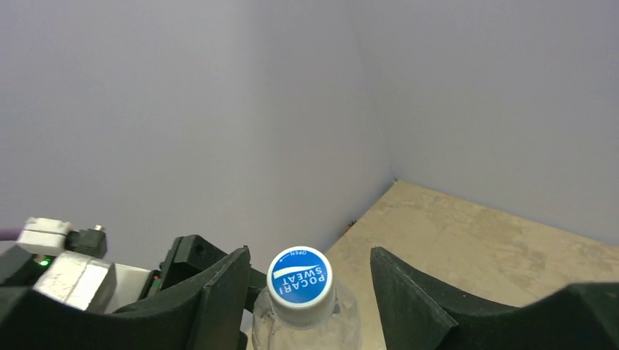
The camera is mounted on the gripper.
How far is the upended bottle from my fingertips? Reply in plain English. Measured at the fingertips, my distance to the upended bottle is 0.026 m.
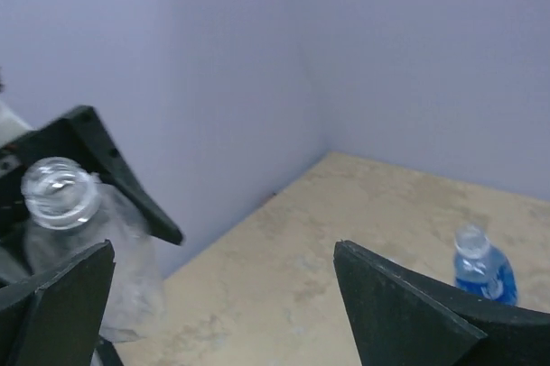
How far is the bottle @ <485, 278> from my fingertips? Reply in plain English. Measured at the fingertips, my distance to the bottle @ <485, 278> is 0.381 m.
